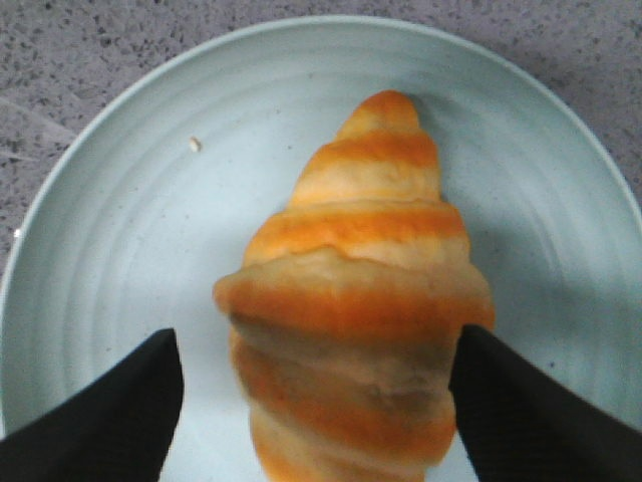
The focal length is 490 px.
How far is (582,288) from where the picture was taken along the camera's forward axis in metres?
0.17

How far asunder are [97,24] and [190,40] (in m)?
0.03

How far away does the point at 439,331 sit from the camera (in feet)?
0.43

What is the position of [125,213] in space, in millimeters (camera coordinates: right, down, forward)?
(-65, -6, 161)

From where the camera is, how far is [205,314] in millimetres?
167

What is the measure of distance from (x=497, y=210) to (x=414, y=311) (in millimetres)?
68

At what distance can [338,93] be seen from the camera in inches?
6.66

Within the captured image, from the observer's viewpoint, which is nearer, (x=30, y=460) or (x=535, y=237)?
(x=30, y=460)

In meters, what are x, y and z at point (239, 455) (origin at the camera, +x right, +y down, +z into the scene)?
(-0.029, 0.076, 0.167)

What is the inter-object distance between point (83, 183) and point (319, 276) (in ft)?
0.26

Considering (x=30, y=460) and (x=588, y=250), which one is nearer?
(x=30, y=460)

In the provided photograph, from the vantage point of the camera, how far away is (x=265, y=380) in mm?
132

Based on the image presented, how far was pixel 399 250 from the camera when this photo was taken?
0.13 meters

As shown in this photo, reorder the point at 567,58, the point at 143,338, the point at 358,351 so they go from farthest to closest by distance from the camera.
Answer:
the point at 567,58
the point at 143,338
the point at 358,351

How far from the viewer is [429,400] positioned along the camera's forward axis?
132 millimetres

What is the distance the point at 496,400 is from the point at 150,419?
0.217 ft

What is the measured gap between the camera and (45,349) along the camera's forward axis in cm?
15.1

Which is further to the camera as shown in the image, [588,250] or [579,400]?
[588,250]

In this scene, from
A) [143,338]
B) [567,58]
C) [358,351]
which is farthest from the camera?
[567,58]

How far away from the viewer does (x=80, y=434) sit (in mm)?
73

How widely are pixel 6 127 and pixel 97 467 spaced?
0.444 ft

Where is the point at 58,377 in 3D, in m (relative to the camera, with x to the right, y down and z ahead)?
(-0.082, 0.045, 0.153)

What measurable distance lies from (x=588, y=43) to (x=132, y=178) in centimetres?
17.2
